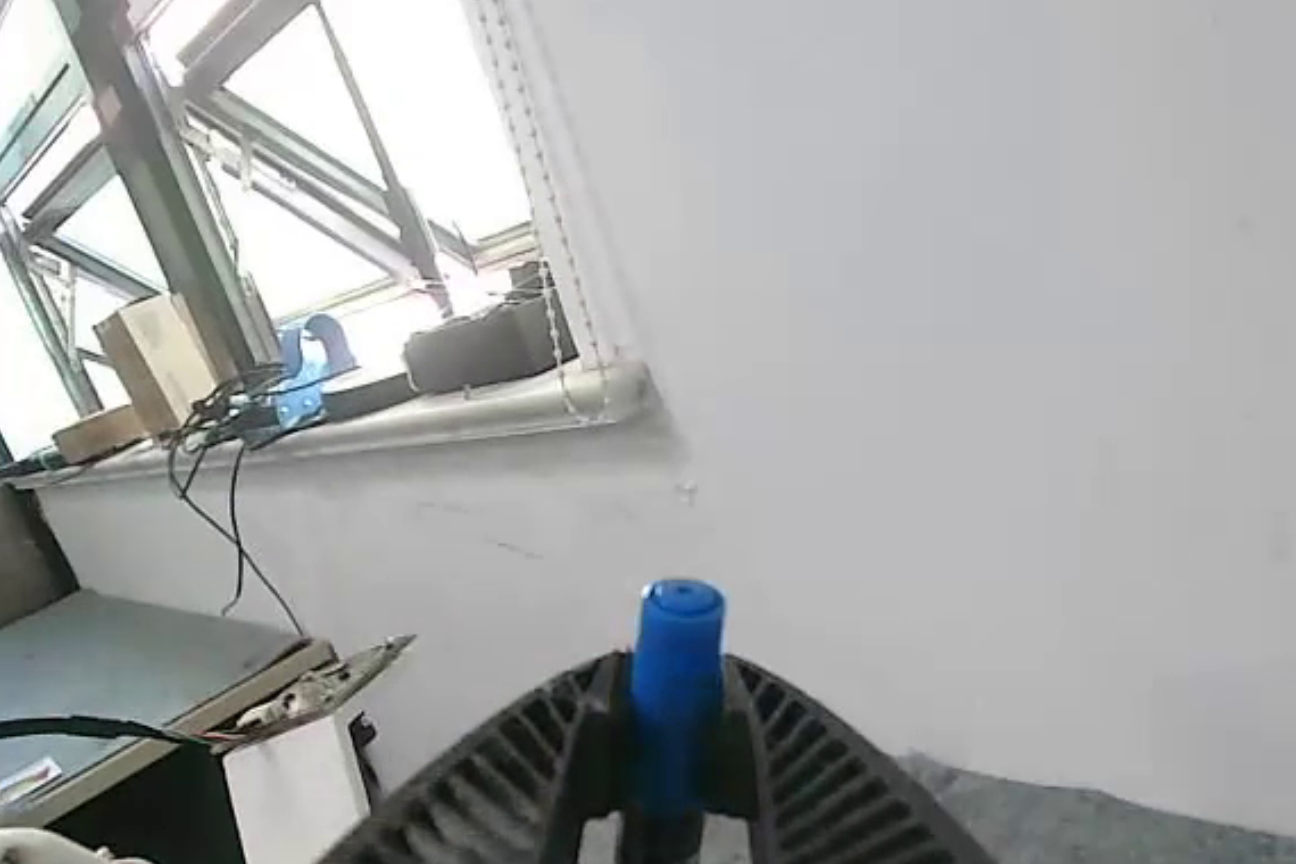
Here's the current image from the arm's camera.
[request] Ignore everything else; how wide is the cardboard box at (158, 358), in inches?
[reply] Just about 5.1 inches.
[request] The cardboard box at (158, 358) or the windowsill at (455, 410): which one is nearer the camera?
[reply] Going with the windowsill.
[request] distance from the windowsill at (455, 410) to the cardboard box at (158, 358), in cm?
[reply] Around 78.5 centimetres, point to point.
